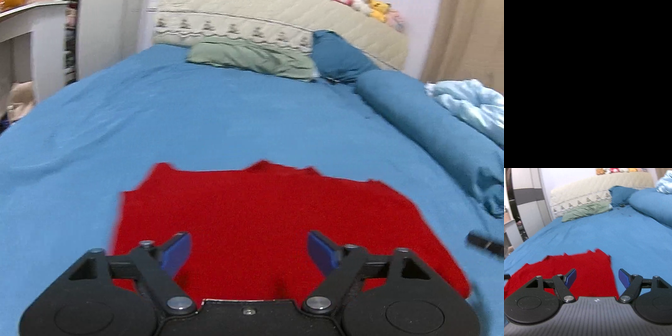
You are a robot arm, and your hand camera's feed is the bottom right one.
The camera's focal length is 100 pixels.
Input: distance from camera to the spot at <536, 218>? Reply in plain English.
Output: About 135.5 cm.
Input: I'd like to know the distance between the spot at <580, 221> and the spot at <661, 215>. Reply in plain English.
Output: Just about 73.3 cm.
Input: Tell me if the spot at <603, 185> is nearer to the camera than 200 cm. (Y/N)
Output: Y
Input: How far is it from the spot at <603, 185> over to the spot at <548, 211>? Reply in plain English.
Output: That's roughly 115.4 cm.
Input: depth check: the spot at <580, 221> vs the spot at <548, 211>, which is farther
Reply in plain English.
Output: Farther: the spot at <548, 211>
